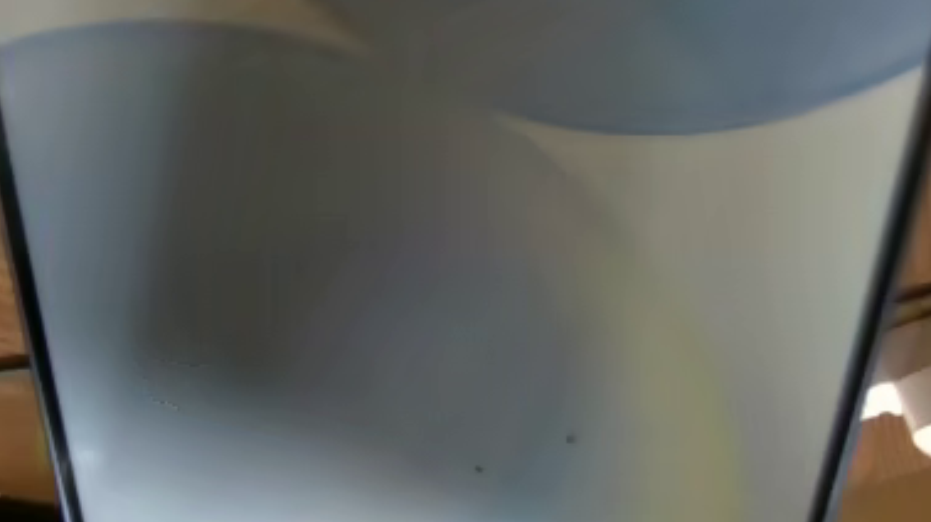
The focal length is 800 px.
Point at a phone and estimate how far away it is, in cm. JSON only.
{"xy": [456, 195], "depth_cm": 6.4}
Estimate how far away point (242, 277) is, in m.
0.07
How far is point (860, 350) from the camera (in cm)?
6.9
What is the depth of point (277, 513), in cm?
7.8
